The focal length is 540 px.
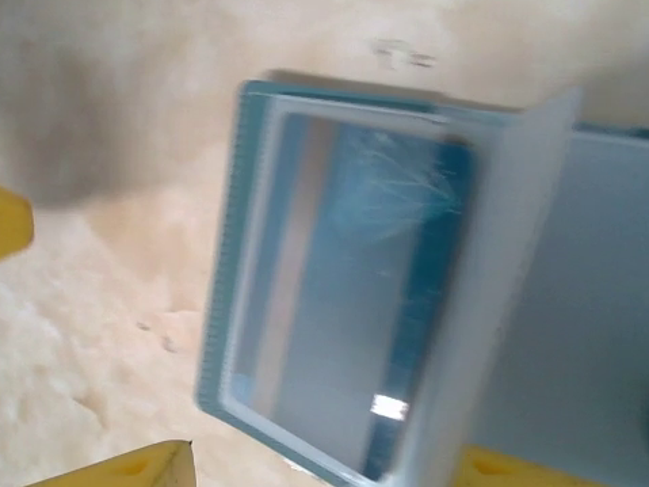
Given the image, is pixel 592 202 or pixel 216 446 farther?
pixel 216 446

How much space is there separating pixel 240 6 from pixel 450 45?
72 mm

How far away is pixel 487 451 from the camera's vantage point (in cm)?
8.3

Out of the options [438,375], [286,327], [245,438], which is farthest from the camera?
[245,438]

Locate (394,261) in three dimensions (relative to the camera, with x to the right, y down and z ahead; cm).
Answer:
(1.7, 0.4, 12.7)

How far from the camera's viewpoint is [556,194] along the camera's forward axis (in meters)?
0.108

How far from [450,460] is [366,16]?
4.34 inches

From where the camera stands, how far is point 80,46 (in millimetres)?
215

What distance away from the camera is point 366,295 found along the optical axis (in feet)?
0.432

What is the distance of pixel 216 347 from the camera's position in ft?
0.535

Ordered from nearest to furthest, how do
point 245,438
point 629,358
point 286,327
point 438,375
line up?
point 629,358 → point 438,375 → point 286,327 → point 245,438

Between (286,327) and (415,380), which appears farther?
(286,327)

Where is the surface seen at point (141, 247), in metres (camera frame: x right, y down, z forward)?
(-0.068, 0.002, 0.197)

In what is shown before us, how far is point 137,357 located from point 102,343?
2.4 centimetres

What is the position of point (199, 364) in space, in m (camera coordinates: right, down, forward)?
(-0.040, 0.039, 0.168)

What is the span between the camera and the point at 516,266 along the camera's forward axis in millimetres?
113

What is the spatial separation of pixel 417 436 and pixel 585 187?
0.066 meters

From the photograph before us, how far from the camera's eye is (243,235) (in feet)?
0.508

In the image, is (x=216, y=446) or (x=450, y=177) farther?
(x=216, y=446)

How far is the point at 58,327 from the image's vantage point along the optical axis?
0.233m

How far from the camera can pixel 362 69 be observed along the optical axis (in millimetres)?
142

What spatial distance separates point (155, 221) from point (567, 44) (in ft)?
0.462

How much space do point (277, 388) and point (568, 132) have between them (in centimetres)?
9.7
